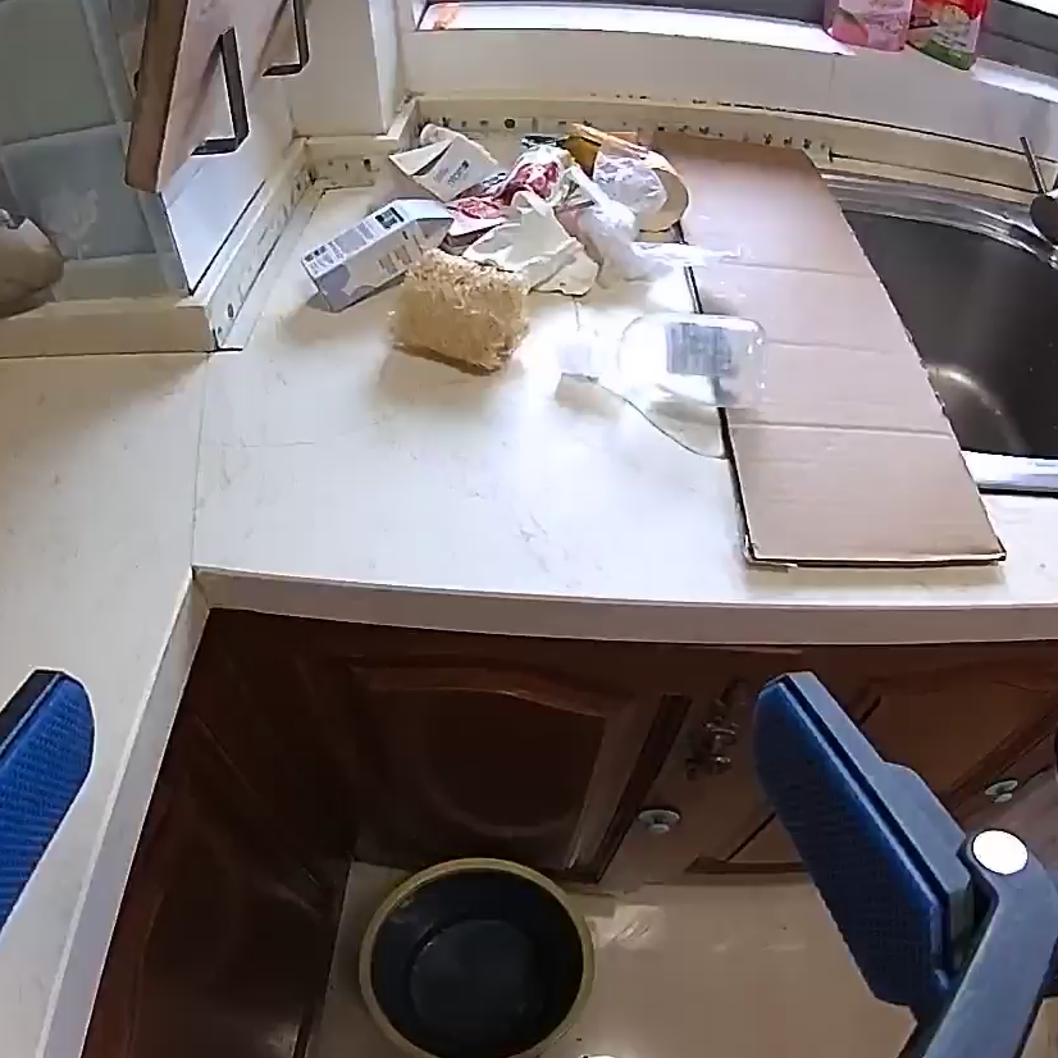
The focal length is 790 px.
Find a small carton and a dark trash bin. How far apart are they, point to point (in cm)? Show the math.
Small carton: at (374, 250), depth: about 54.8 cm
Dark trash bin: at (477, 957), depth: about 86.5 cm
Offset in the image plane: about 79.4 cm
Depth offset = 86.5 - 54.8 = 31.7 cm
Total distance = sqrt(offset in the image plane^2 + depth offset^2) = sqrt(79.4^2 + 31.7^2) = 85.5 cm
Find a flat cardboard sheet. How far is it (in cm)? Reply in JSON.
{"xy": [816, 359], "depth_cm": 48.1}
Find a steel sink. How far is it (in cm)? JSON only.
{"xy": [995, 333], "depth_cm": 67.6}
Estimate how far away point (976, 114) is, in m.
0.640
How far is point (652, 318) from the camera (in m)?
0.533
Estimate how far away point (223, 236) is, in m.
0.578
